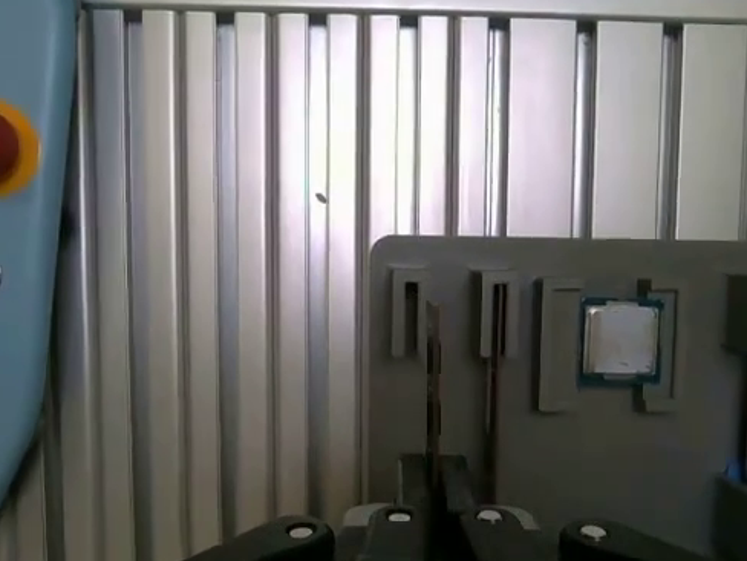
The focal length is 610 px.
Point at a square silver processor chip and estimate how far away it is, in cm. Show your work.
Location: (619, 327)
Edges: (620, 301), (620, 377)
Size in the image = 377 - 301 = 76 px
True size ≈ 3.3 cm
Depth = focal length * true size / size in the image = 610 * 3.3 / 76 = 26.5 cm
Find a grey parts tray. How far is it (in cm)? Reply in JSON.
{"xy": [636, 454], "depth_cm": 27.5}
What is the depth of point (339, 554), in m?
0.110
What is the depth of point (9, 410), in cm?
23.7
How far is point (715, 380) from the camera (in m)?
0.274
